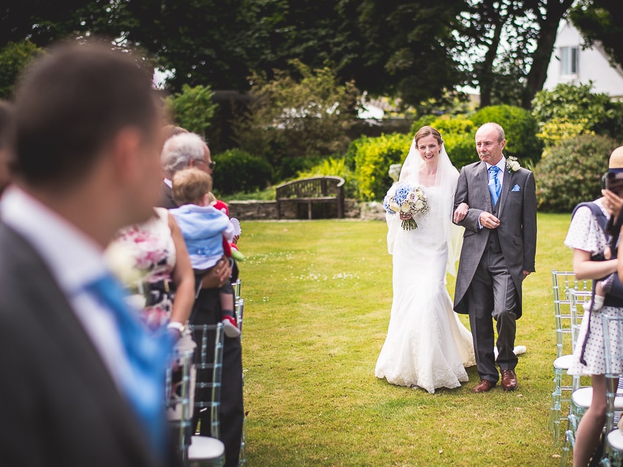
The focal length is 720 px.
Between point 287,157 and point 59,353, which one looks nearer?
point 59,353

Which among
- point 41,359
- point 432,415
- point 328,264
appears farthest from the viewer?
point 328,264

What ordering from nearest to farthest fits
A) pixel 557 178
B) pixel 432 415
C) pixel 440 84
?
1. pixel 432 415
2. pixel 557 178
3. pixel 440 84

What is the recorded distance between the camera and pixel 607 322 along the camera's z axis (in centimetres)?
392

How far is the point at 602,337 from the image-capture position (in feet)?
13.8

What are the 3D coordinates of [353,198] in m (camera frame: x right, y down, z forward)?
(1.26, -1.03, 21.33)

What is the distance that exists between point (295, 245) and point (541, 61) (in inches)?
577

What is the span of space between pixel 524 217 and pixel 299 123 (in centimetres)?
1894

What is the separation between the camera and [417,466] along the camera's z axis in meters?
5.18

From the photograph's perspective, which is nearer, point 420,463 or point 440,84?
point 420,463

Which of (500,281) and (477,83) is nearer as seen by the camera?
(500,281)

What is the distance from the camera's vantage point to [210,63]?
27.0 m

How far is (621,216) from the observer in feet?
12.1

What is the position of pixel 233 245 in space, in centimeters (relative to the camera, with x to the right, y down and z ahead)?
(-61, 9, 568)

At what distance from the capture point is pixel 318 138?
25.5 meters

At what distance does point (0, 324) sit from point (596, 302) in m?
3.79

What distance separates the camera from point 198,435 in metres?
4.22

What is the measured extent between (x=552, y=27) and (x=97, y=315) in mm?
27116

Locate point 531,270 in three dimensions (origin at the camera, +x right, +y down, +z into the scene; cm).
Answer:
(213, 36, 690)

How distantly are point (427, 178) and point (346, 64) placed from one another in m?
20.6

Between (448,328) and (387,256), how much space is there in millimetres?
6981

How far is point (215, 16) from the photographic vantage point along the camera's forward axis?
2620cm

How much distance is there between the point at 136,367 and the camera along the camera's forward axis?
4.85 ft
